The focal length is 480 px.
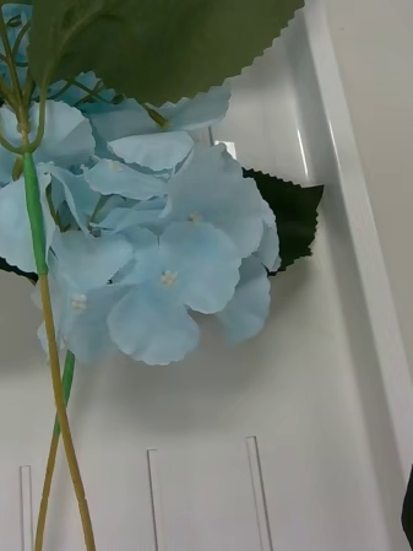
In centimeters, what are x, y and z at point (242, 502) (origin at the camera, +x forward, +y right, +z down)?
(23.2, 1.6, 10.4)

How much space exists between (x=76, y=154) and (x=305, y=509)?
0.188 metres

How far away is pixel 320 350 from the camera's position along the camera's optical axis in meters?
0.245

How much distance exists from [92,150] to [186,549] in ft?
0.594

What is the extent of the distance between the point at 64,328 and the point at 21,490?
0.104m

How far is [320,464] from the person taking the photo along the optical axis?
0.235 metres

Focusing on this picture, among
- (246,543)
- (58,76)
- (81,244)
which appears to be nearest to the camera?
(58,76)

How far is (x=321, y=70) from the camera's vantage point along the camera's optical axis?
239mm

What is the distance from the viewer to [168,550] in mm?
228

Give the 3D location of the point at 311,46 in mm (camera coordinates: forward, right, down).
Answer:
(241, 55, -120)

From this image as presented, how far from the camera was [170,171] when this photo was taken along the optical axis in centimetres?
17.8

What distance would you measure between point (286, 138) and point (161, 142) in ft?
0.368

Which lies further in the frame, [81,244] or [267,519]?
[267,519]

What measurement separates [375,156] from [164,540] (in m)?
0.224

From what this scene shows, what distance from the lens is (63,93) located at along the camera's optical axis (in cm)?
17.0

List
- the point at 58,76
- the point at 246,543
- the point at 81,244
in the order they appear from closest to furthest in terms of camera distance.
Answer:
1. the point at 58,76
2. the point at 81,244
3. the point at 246,543

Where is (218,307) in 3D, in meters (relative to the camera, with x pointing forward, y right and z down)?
(0.172, 0.004, 0.011)

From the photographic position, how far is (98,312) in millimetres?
174

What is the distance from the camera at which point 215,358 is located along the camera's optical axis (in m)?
0.243

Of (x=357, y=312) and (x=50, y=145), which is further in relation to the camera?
(x=357, y=312)

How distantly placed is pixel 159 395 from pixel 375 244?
0.125 meters

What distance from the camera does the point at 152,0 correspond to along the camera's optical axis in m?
0.142

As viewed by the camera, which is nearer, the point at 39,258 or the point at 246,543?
the point at 39,258
